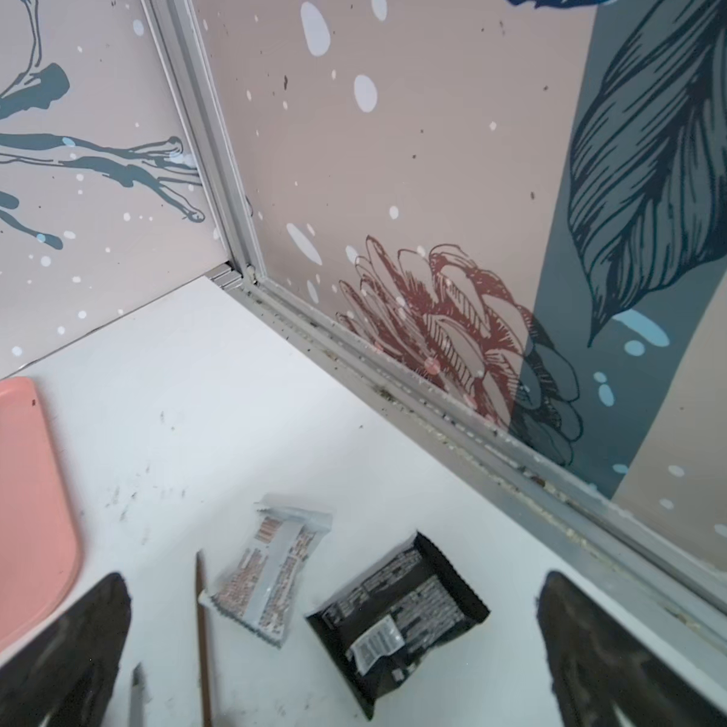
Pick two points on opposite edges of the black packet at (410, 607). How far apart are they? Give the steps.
Actual size: about 8.1 cm
Edge pixels: (337, 669), (456, 570)
Apparent size = sqrt((456 - 337)^2 + (669 - 570)^2) = 155 px
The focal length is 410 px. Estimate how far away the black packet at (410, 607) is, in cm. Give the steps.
Depth = focal length * actual size / apparent size = 410 * 8.1 / 155 = 21.4 cm
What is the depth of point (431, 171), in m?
0.30
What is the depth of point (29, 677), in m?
0.07
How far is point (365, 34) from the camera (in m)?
0.28
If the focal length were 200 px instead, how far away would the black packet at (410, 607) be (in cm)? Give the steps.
Depth = focal length * actual size / apparent size = 200 * 8.1 / 155 = 10.5 cm
